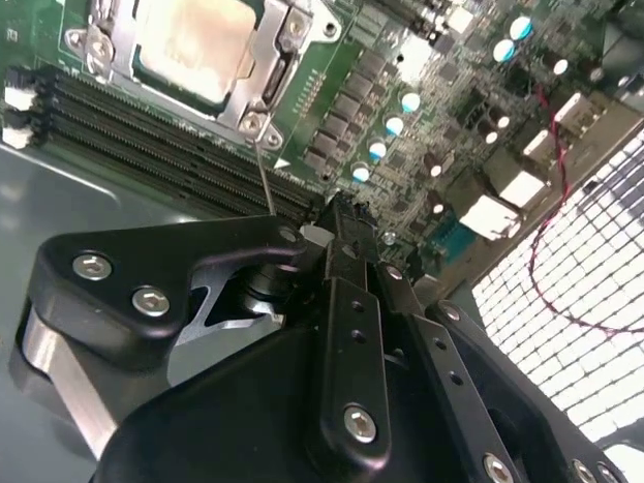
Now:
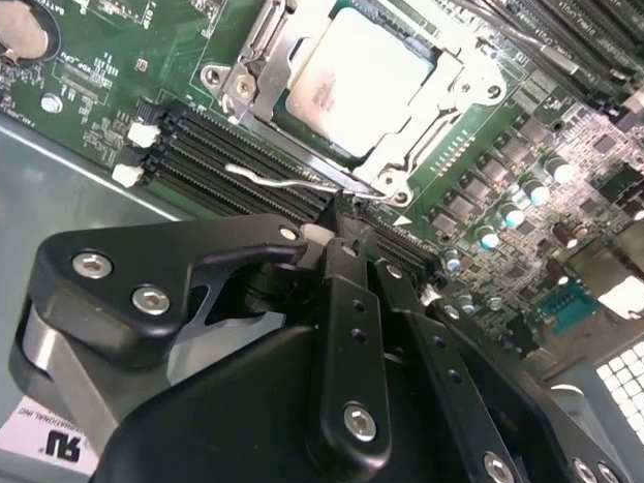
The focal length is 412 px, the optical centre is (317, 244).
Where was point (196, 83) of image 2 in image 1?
[64, 47]
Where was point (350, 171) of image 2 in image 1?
[215, 118]
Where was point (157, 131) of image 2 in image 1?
[32, 95]
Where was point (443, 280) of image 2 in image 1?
hidden
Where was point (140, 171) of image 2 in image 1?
[28, 133]
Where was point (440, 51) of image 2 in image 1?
out of view
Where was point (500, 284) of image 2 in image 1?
[390, 219]
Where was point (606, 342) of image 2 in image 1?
[480, 264]
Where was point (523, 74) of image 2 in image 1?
[354, 10]
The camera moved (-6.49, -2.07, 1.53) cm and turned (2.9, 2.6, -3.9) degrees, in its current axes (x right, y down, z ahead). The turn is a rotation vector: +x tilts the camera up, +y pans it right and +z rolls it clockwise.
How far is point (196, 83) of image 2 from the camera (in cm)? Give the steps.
Same point in image 1: (64, 47)
Lens distortion: small
Without the rotation = (64, 47) rotated by (-2.9, -2.6, 3.9) degrees = (58, 50)
Shift in x = 58 − 196 = -138 px
Pixels from centre = 58 − 317 = -259 px
Depth = (focal length × move right − pixels from centre × move ahead) / shift = (412 × (-6.49) − (-259) × 1.53) / (-138) = (-2673.88 − (-396.27)) / (-138) = -2277.61 / (-138) = 16.5 cm
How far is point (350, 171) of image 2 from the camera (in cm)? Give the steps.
Same point in image 1: (215, 118)
Lens distortion: small
Without the rotation = (215, 118) rotated by (-2.9, -2.6, 3.9) degrees = (205, 132)
Shift in x = 205 − 350 = -145 px
Pixels from centre = 205 − 317 = -112 px
Depth = (focal length × move right − pixels from centre × move ahead) / shift = (412 × (-6.49) − (-112) × 1.53) / (-145) = (-2673.88 − (-171.36)) / (-145) = -2502.52 / (-145) = 17.3 cm
